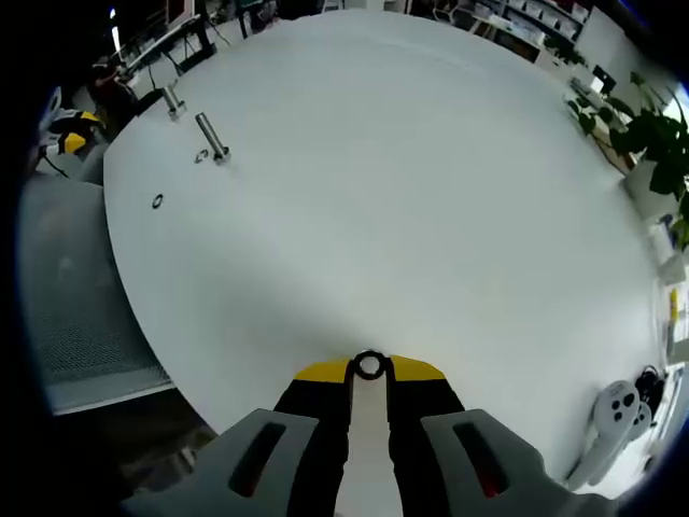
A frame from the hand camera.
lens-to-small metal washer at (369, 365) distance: 12.7cm.
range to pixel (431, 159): 18.3cm.
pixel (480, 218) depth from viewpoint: 16.5cm.
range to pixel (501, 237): 15.9cm.
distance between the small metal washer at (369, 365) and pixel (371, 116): 22.4cm.
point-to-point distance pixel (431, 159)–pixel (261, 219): 15.3cm.
